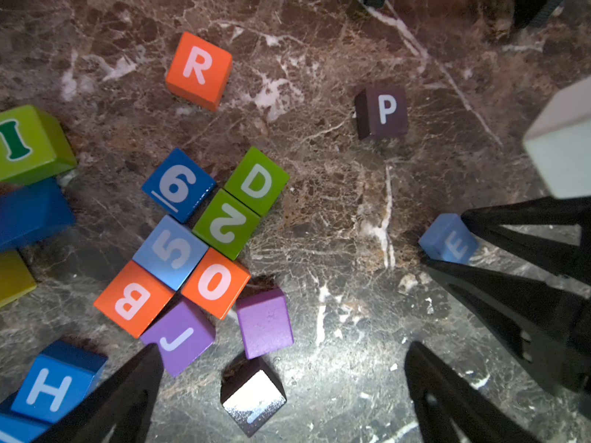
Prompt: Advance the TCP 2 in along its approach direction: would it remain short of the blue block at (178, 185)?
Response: yes

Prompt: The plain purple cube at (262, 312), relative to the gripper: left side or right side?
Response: left

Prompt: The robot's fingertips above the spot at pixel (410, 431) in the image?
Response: yes

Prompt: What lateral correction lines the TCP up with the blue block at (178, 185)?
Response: 2.3 in left

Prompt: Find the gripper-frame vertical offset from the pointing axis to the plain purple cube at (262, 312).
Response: 1.2 in down

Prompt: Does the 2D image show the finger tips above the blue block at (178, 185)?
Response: no

